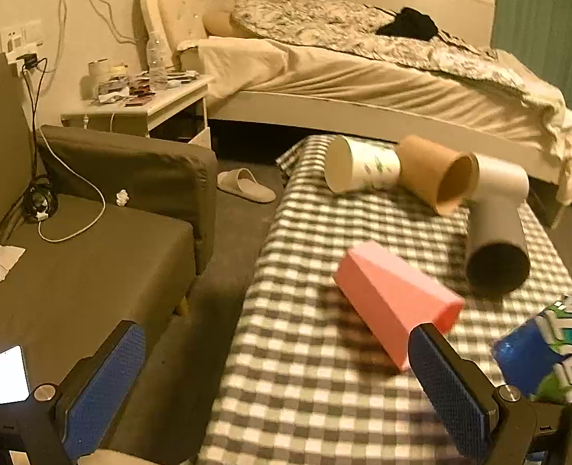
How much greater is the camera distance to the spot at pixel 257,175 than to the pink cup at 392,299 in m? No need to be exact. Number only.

1.21

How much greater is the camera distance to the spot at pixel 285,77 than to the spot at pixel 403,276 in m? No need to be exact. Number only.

0.99

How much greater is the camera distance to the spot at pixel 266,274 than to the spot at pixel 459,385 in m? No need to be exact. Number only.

0.22

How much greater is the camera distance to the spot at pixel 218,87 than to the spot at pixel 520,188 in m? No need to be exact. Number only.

0.86

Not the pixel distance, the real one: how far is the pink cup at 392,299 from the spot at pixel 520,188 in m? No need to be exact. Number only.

0.33

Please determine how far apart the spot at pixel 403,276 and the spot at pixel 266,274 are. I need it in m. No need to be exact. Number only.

0.13

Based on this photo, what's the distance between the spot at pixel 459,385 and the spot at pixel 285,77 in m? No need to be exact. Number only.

1.32

